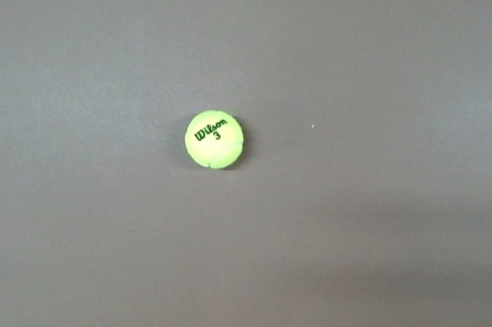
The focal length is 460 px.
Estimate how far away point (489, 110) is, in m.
0.582
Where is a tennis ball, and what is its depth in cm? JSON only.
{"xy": [213, 133], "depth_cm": 52.3}
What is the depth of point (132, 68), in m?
0.566
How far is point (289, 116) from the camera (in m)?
0.580
